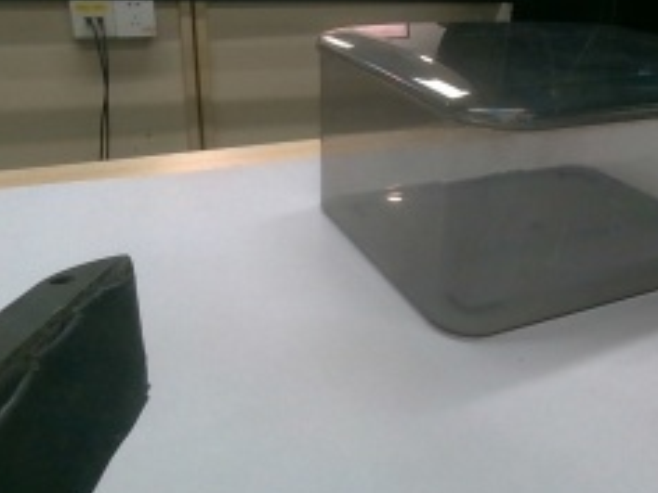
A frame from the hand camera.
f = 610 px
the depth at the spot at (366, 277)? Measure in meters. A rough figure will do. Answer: roughly 0.30 meters
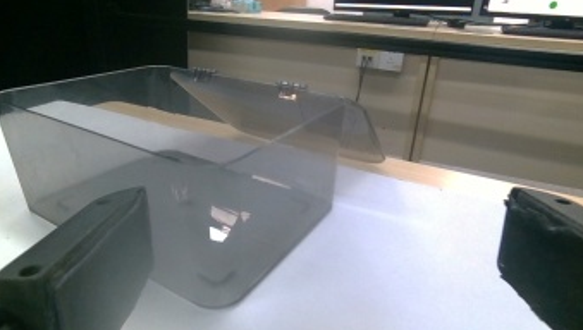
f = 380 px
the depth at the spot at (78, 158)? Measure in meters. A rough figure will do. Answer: roughly 0.23 meters
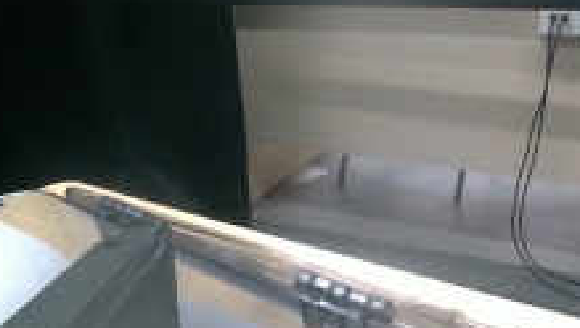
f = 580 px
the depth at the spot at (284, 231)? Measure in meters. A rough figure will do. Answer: roughly 1.78 meters
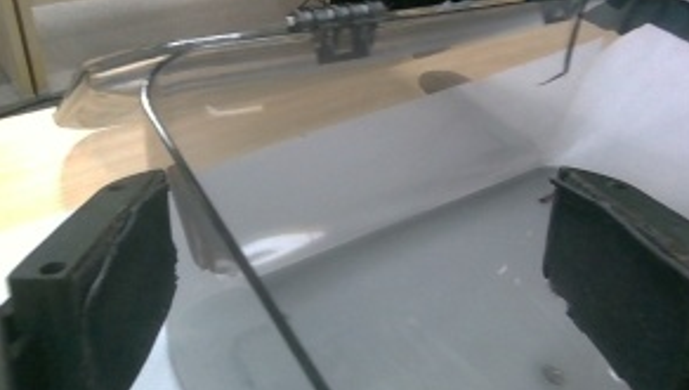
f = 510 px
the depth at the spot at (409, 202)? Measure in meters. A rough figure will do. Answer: roughly 0.23 meters
